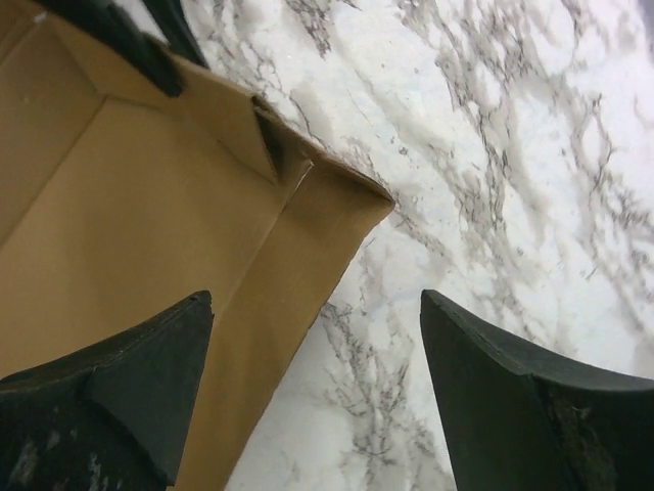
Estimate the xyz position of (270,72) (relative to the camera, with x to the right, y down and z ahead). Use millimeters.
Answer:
(-49, -144, 325)

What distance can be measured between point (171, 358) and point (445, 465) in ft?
0.905

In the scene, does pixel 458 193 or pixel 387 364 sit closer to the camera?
pixel 387 364

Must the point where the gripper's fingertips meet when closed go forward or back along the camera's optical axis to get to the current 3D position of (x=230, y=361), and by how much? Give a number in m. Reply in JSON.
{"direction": "forward", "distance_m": 0.063}

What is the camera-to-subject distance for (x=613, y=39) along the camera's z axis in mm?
386

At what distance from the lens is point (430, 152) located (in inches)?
13.33

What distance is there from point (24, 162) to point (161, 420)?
25.3cm

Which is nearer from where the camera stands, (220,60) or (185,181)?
(185,181)

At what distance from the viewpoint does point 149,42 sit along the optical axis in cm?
18.9

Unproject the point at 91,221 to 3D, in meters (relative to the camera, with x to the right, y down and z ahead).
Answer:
(-0.162, -0.018, 0.270)

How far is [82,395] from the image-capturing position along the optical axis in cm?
7.1

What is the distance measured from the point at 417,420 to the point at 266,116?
0.825ft

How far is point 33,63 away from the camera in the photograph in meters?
0.244

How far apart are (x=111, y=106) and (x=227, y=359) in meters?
0.200

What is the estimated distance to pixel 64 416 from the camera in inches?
2.63

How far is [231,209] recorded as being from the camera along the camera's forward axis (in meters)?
0.238

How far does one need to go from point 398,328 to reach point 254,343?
0.142 metres

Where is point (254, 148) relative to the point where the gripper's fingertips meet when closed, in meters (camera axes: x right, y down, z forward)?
(-0.033, -0.071, 0.056)

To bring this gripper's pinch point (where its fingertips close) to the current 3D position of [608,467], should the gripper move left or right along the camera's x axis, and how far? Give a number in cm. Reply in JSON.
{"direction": "right", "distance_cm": 4.3}

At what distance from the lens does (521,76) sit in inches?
14.28

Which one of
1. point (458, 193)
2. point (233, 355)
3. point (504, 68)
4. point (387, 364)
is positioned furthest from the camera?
point (504, 68)

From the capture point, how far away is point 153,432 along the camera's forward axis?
99 millimetres

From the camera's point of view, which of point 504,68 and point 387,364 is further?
point 504,68

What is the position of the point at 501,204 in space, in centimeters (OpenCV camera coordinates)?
(14.7, -3.8, 34.3)

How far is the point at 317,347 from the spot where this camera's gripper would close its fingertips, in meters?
0.164

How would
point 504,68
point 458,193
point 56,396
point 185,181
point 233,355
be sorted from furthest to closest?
point 504,68 > point 458,193 > point 185,181 > point 233,355 > point 56,396

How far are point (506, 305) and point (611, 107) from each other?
221 mm
